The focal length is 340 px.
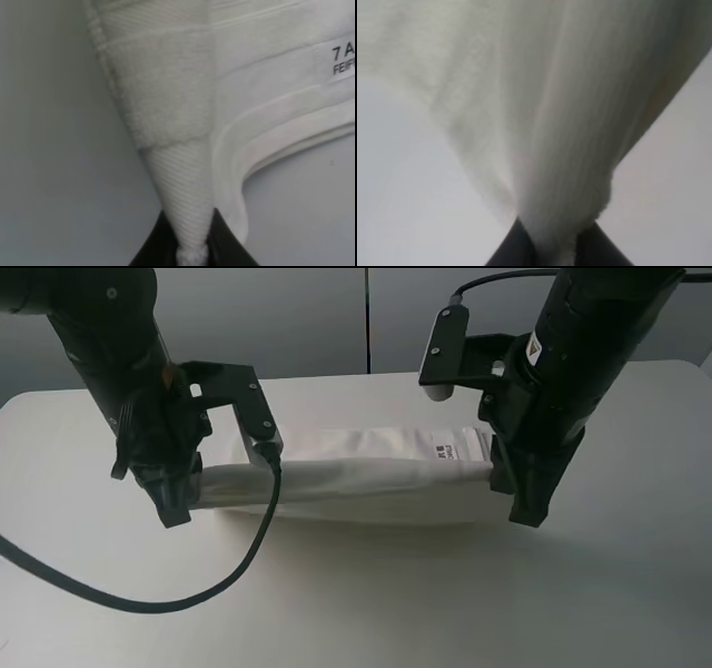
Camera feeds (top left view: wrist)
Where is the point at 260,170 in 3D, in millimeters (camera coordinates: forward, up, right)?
(269, -29, 65)

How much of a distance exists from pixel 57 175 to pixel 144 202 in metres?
0.068

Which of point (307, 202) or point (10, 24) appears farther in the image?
point (307, 202)

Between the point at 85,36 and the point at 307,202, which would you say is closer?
the point at 85,36

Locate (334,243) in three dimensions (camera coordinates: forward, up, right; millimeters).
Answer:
(310, -99, 142)

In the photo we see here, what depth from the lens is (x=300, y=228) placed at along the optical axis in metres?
0.298

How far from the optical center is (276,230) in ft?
0.968

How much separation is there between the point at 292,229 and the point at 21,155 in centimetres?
22.8

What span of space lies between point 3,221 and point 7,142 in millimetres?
63

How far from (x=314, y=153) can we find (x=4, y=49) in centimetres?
23.5

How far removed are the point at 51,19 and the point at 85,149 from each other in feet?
0.295

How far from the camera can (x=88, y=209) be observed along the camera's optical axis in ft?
0.853

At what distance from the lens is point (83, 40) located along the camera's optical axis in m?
0.221

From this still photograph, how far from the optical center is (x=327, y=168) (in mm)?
280

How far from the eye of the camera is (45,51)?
8.66 inches

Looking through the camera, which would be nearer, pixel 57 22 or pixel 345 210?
pixel 57 22

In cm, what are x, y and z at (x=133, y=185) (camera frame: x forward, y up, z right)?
(25.8, -3.9, -3.4)

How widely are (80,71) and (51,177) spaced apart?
81 millimetres

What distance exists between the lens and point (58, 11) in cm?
21.4

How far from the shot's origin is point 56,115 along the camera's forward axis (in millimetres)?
234

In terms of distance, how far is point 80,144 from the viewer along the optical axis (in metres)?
0.243
